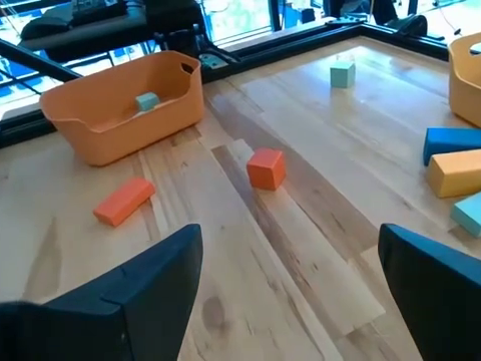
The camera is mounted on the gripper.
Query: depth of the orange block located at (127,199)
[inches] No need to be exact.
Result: 13 inches.
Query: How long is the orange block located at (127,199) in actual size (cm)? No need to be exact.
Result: 6 centimetres.
